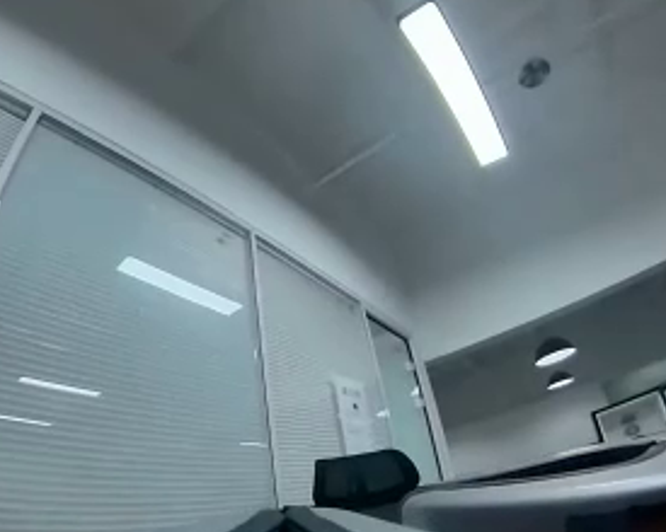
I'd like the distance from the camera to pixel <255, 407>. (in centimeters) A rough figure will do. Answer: It's about 123 centimeters away.
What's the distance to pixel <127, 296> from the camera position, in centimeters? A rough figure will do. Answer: Depth: 100 centimeters.
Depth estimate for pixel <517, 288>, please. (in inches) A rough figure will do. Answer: The camera is 118 inches from pixel <517, 288>.
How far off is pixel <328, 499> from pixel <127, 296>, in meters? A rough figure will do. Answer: They're about 0.86 meters apart.
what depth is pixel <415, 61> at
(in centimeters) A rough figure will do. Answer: Approximately 239 centimeters.
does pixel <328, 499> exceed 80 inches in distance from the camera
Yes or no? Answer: No
